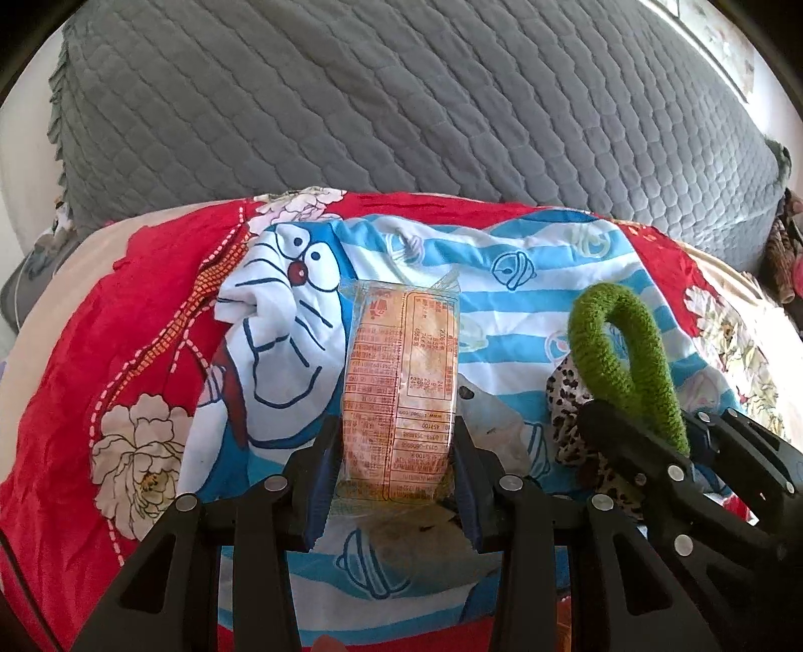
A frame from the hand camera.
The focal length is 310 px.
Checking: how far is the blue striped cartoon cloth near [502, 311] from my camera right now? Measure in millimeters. 219 mm
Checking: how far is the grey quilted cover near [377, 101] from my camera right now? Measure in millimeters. 311 mm
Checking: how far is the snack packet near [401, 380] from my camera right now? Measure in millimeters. 102 mm
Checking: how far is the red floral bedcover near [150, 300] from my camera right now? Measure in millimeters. 199 mm
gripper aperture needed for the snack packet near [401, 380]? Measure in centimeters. 3.7 cm
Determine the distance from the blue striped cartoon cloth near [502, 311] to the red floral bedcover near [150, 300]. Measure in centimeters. 28.7 cm
